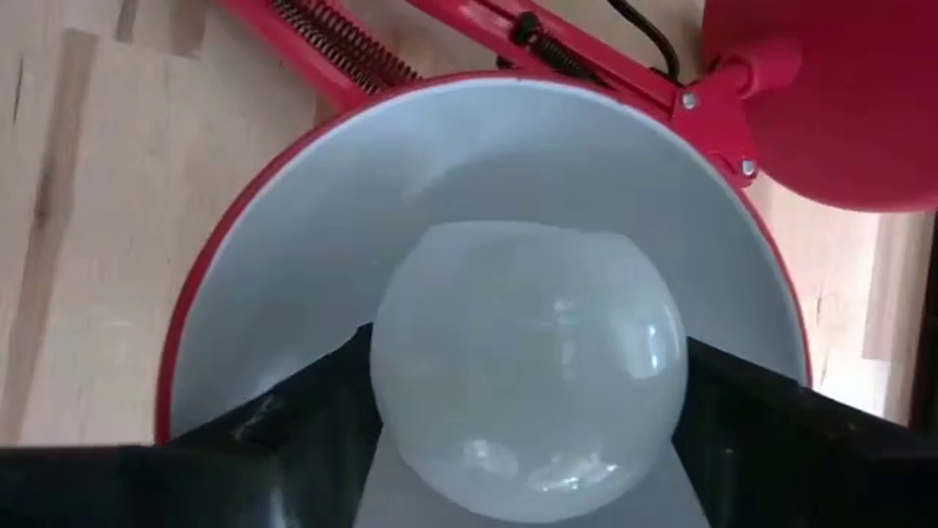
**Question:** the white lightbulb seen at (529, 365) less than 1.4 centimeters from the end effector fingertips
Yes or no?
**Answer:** no

